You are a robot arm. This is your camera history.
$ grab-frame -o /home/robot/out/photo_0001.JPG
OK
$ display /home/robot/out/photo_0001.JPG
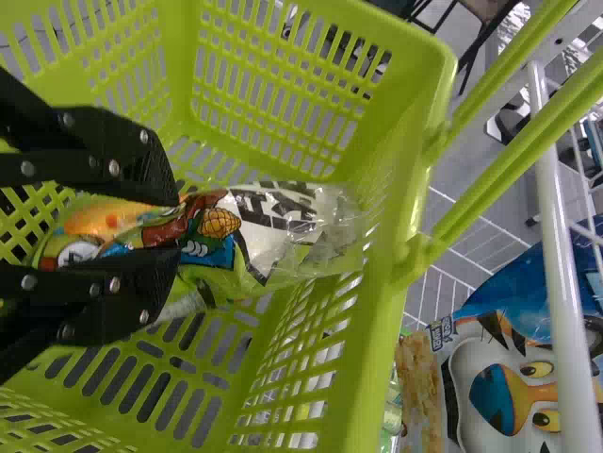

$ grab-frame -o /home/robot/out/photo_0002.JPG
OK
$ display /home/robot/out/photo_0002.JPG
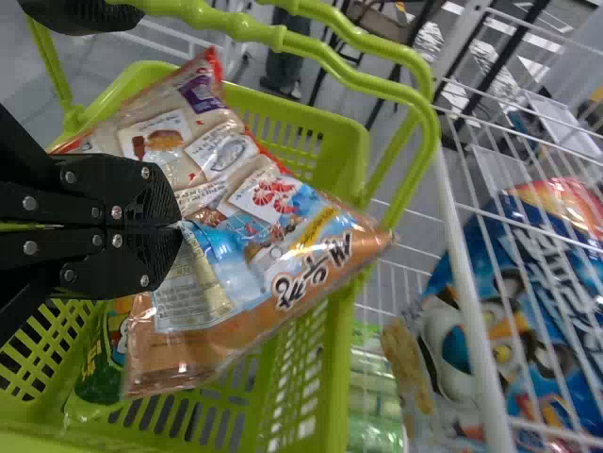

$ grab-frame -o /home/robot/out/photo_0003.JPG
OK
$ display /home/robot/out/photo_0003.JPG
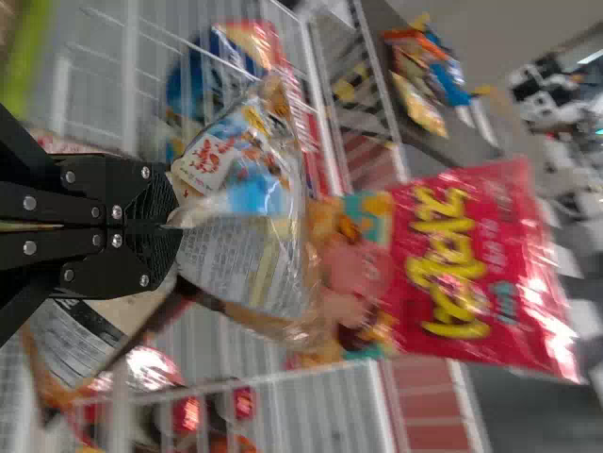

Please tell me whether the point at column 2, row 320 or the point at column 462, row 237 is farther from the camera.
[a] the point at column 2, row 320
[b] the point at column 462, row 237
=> b
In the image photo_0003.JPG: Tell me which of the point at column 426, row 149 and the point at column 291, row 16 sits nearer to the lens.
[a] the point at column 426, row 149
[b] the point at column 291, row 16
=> b
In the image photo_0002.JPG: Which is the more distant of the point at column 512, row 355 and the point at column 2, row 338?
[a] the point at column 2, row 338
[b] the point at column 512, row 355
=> b
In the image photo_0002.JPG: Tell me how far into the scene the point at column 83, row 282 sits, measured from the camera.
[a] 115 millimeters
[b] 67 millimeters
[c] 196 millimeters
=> a
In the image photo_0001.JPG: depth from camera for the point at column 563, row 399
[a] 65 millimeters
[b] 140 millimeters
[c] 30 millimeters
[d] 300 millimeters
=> b
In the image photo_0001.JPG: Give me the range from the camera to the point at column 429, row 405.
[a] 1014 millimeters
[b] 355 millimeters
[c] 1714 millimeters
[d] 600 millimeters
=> b
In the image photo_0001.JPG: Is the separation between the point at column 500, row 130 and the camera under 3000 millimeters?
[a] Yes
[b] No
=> a
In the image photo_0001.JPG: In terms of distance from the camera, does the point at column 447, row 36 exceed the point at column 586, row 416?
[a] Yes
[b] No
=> a
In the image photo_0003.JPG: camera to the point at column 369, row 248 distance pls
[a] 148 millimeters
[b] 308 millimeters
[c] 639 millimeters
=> b
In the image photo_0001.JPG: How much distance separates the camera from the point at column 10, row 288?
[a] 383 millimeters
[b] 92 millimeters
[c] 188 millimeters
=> b
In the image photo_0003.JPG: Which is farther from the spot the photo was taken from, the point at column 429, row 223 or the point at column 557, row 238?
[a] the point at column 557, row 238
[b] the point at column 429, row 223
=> a
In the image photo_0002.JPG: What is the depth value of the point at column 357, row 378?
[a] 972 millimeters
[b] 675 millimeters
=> b
